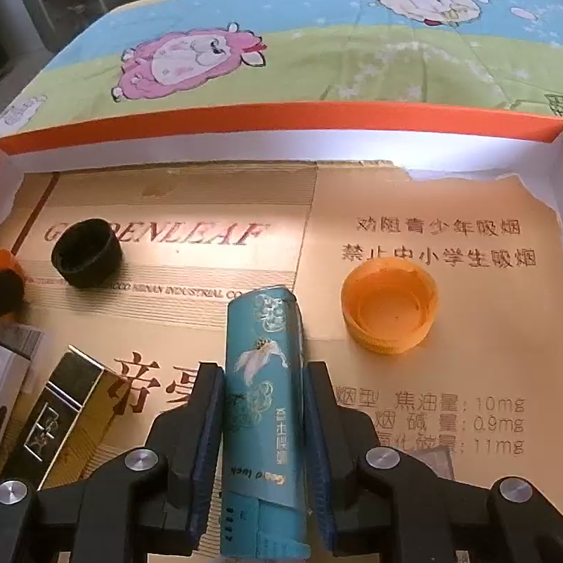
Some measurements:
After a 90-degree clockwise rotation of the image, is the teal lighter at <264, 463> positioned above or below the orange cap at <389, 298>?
above
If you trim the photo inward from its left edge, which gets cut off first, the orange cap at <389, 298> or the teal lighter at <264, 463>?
the teal lighter
